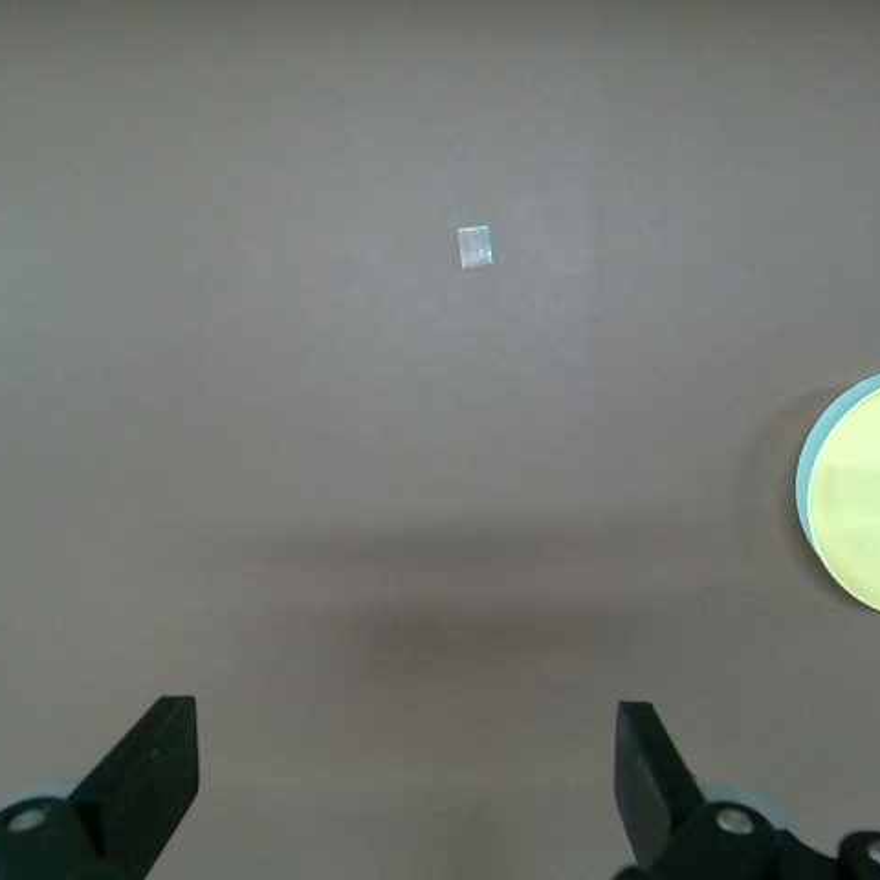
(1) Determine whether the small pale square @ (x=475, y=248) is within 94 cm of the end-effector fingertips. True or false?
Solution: true
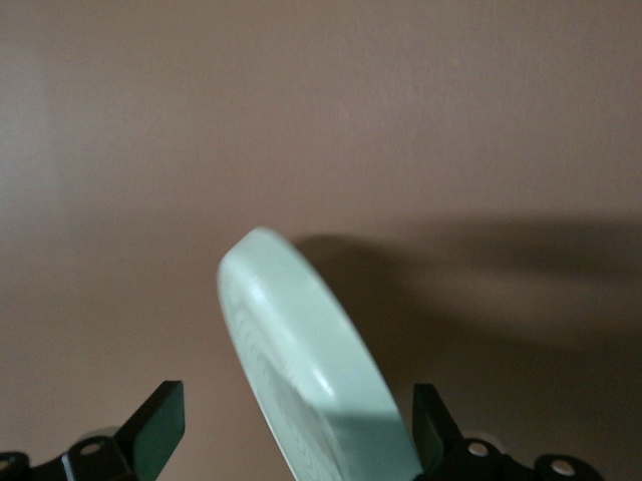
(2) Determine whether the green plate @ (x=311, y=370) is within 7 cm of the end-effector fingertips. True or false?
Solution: true
